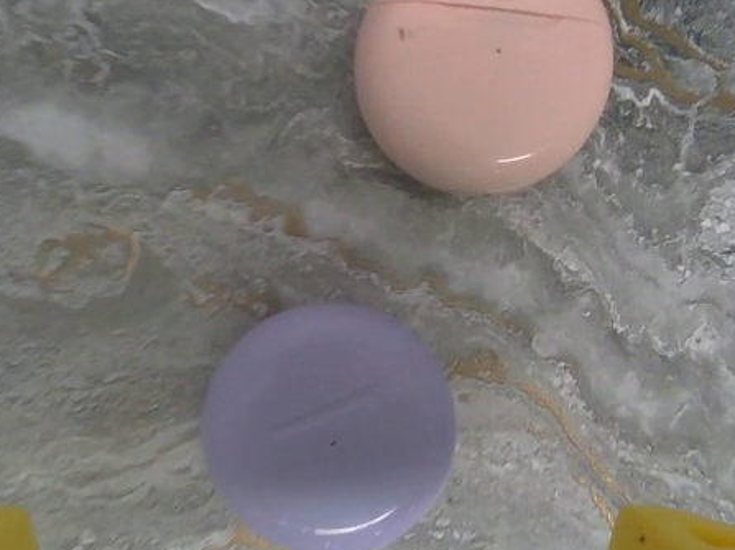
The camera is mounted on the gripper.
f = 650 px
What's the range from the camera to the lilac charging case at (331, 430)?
~12.8 centimeters
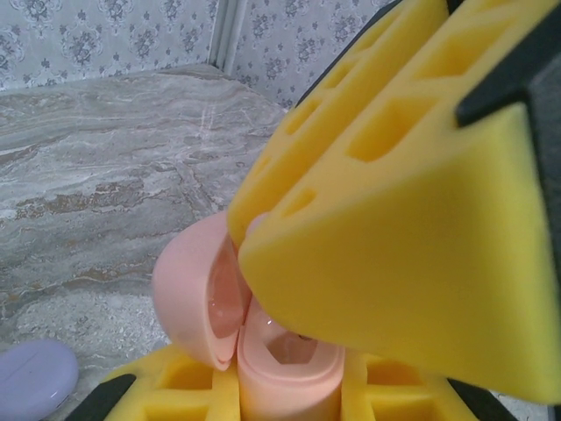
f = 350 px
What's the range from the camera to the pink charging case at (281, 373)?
~5.8 centimeters
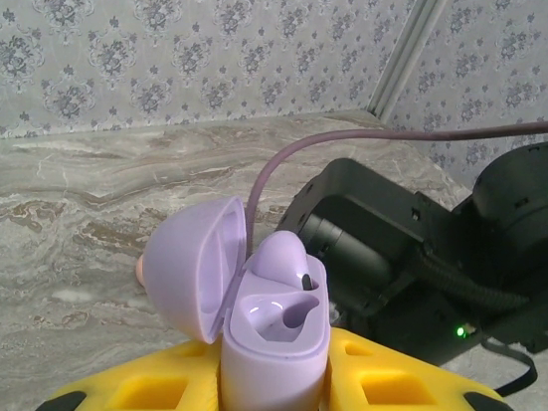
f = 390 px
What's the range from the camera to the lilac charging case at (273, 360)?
~6.6 centimeters
